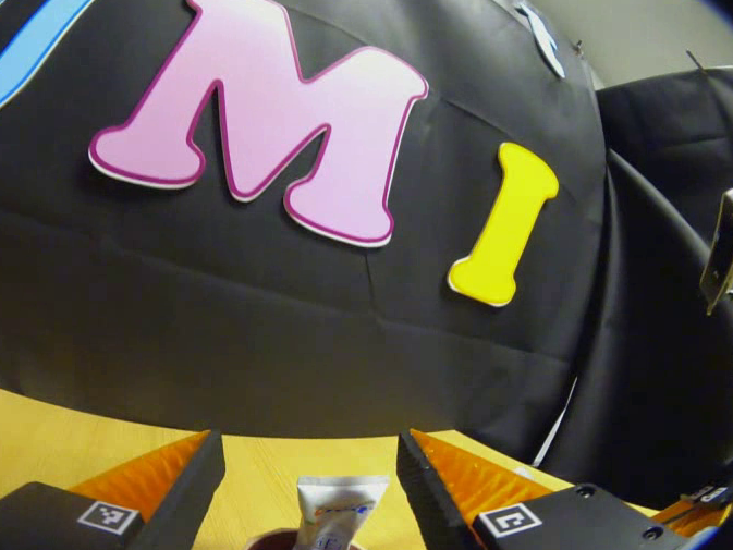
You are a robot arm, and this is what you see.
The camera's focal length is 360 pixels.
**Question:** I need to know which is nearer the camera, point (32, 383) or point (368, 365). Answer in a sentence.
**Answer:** Point (32, 383) is nearer the lens.

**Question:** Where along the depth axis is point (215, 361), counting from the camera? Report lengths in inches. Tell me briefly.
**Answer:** Around 14.4 inches.

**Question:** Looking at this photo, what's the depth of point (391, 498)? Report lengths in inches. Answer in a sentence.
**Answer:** Its depth is about 13.1 inches.

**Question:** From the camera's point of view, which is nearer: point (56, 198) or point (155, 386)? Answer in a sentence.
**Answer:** Point (56, 198) is in front.

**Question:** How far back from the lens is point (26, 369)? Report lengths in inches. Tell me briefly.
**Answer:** Around 9.6 inches.

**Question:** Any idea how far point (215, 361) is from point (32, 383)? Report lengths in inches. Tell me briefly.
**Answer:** Best guess: 9.8 inches.

